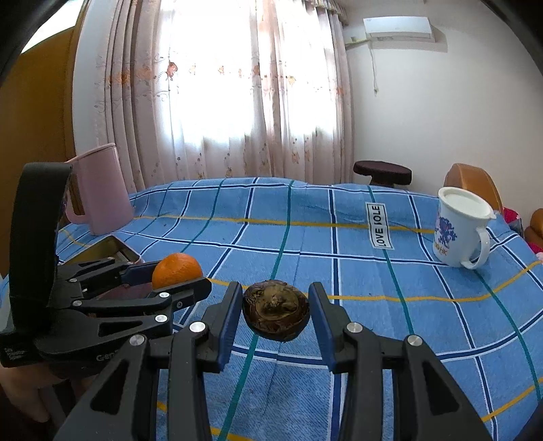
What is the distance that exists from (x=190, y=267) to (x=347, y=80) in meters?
2.482

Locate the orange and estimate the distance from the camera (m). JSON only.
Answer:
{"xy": [176, 270], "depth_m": 0.149}

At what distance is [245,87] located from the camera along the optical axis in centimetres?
114.7

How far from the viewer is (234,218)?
385 millimetres

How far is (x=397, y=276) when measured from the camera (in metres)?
0.224

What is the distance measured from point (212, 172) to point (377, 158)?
1.856 m

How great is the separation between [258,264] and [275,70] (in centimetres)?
155.8

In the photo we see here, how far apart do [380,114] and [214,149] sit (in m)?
1.884

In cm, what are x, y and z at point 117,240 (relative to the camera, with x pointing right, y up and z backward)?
(-25.6, -1.1, -27.0)

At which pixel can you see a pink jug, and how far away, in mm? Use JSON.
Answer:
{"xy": [102, 190], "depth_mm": 363}

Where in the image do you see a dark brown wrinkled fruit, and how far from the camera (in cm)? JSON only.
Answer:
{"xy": [276, 314], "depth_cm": 10.7}

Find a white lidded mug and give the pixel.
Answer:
(460, 227)

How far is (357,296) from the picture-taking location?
20.5 centimetres

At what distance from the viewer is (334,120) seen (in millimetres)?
1842

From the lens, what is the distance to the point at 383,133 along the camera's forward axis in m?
1.915

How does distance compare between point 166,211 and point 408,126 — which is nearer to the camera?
point 166,211

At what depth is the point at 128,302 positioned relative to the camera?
97 mm

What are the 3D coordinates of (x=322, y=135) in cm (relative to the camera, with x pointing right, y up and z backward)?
(47.9, 96.1, -184.3)

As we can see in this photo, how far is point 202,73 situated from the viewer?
0.910 metres

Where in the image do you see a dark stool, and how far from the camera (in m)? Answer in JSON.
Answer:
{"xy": [382, 173], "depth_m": 1.666}

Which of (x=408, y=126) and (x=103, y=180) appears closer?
(x=103, y=180)

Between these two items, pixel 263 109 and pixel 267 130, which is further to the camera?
pixel 267 130
